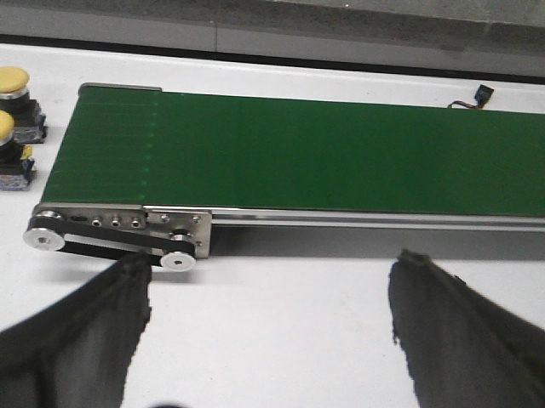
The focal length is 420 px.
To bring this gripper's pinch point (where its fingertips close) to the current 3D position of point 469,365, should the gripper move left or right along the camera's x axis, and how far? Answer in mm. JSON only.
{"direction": "right", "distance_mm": 36}

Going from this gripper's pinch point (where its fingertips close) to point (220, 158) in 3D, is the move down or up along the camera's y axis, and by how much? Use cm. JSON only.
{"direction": "up", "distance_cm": 5.8}

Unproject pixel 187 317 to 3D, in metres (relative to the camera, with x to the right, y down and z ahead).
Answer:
(-0.071, 0.108, 0.348)

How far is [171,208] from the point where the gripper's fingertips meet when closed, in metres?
0.231

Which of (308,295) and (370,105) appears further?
(370,105)

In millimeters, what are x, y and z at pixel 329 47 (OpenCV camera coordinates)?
(80, -202, 609)

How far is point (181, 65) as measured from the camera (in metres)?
0.587

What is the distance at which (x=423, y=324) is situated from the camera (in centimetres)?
9.7

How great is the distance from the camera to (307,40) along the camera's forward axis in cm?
59.7

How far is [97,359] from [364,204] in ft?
0.992

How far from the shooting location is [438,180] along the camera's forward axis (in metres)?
0.396

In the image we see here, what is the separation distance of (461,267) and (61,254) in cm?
37.9

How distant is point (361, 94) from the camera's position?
0.598 m

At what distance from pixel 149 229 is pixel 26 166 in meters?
0.155

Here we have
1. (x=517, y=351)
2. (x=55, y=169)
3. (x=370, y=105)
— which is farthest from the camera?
(x=370, y=105)

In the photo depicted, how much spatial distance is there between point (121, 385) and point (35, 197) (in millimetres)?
367

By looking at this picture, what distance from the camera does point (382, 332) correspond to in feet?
1.197

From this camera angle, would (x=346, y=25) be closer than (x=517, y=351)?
No

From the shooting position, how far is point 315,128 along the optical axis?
423mm

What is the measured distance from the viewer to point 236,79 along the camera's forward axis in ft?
1.908

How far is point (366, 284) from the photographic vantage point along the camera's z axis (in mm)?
395

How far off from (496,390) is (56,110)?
1.720 ft

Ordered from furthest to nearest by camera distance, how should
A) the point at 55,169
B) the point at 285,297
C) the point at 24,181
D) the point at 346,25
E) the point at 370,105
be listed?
the point at 346,25 > the point at 370,105 > the point at 24,181 > the point at 285,297 > the point at 55,169

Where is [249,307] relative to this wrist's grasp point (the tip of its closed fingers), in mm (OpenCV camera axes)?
(-20, 71, 246)

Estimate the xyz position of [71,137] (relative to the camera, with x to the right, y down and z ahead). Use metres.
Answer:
(-0.176, -0.043, 0.369)

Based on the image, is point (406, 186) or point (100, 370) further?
point (406, 186)

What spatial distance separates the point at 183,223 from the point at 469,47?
513 millimetres
